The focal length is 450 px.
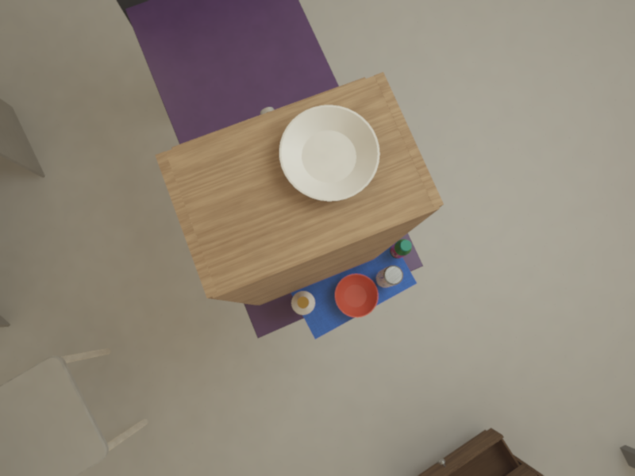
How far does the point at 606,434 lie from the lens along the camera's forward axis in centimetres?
216.0

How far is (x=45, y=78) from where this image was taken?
7.808 ft

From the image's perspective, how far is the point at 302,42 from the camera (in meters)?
1.435

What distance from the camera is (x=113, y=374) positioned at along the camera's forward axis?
214.4 centimetres

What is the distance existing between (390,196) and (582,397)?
2095 millimetres

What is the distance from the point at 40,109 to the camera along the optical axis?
2.351 m

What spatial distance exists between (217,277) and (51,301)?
1946 mm

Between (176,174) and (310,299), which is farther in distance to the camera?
(310,299)

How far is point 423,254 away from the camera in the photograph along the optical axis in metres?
2.280

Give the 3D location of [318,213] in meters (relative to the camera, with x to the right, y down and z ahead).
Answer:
(0.002, -0.037, 0.668)

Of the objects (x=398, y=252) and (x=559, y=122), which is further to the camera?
(x=559, y=122)

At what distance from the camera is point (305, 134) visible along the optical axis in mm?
679

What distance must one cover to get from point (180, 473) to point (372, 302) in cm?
144.6

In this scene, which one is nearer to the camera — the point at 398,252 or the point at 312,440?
the point at 398,252

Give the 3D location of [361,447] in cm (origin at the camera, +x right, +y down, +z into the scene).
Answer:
(20.9, 99.0, 212.1)

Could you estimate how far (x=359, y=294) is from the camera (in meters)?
1.303

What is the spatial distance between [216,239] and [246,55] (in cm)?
96.4
